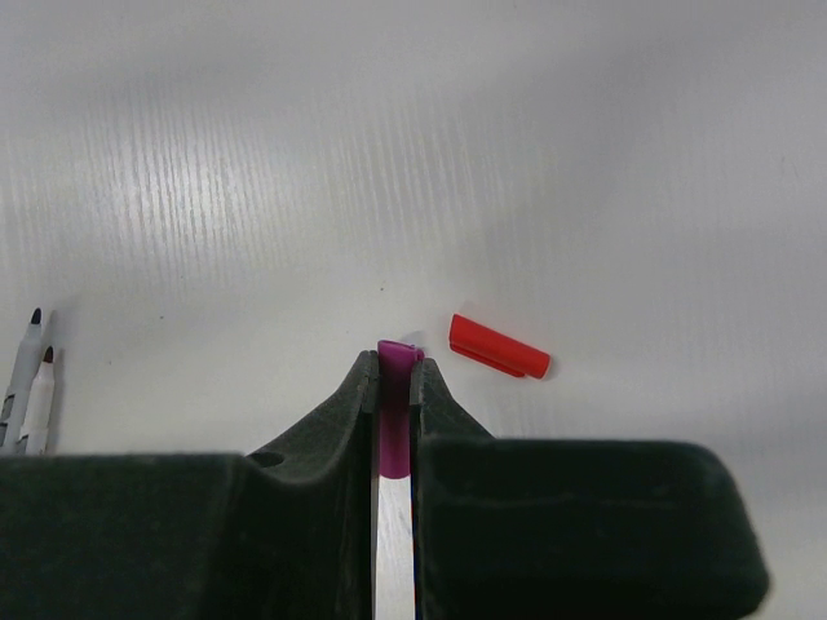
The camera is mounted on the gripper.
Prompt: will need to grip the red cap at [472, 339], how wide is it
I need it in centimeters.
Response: The red cap at [472, 339]: about 1.3 cm.

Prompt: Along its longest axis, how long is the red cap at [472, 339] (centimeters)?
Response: It measures roughly 4.1 cm.

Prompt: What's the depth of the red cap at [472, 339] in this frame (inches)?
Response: I'd estimate 7.9 in.

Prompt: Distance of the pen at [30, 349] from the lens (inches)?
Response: It's 8.8 in away.

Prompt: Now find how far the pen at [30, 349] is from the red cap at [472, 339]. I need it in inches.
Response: The distance is about 7.7 in.

